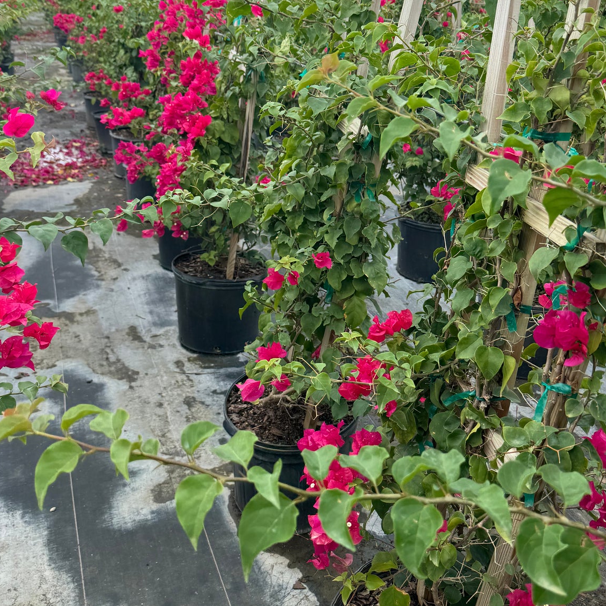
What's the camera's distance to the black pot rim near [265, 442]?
167 cm
